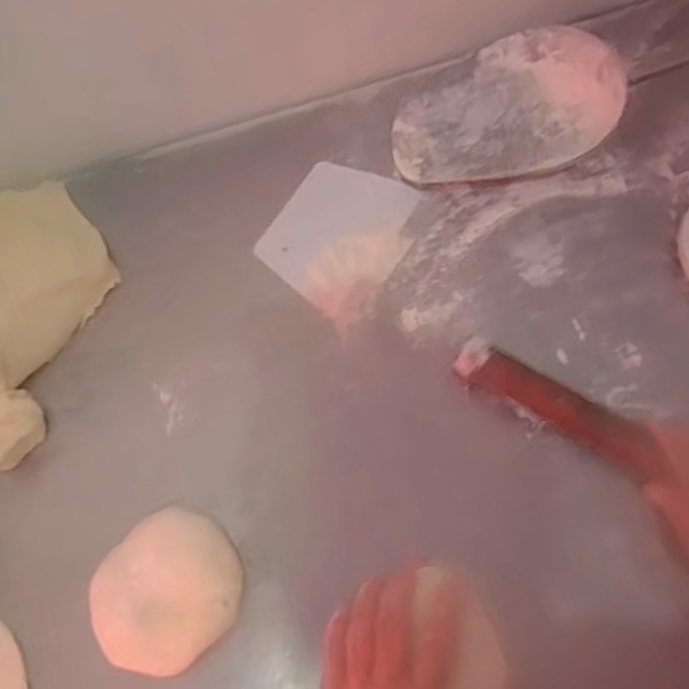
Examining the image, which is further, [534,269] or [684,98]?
[684,98]

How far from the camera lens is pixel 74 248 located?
54.2cm

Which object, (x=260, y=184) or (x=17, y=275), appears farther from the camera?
(x=260, y=184)

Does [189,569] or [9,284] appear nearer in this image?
[189,569]

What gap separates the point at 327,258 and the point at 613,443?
28.0 cm

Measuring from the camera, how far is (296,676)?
430 millimetres

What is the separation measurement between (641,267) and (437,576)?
0.331 m

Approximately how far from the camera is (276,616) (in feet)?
1.461

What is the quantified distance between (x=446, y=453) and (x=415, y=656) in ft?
0.515

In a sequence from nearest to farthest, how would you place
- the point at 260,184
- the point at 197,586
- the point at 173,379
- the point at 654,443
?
1. the point at 197,586
2. the point at 654,443
3. the point at 173,379
4. the point at 260,184

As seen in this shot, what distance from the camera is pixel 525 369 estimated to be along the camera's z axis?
501 mm

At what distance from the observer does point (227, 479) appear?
1.587ft

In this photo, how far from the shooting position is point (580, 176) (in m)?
0.600

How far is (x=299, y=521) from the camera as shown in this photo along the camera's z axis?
1.542ft

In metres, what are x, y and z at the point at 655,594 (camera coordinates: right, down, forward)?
(0.222, 0.179, 0.449)

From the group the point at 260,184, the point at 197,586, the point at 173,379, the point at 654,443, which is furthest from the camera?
the point at 260,184

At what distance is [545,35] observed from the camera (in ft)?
1.940

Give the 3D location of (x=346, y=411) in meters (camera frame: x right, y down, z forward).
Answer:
(0.002, 0.053, 0.498)

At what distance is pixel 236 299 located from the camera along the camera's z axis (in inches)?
21.15

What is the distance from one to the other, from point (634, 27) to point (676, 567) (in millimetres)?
534

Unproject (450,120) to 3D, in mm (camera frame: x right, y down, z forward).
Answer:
(103, -217, 610)

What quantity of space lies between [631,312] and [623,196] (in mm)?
121

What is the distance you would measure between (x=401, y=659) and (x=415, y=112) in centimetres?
47.3
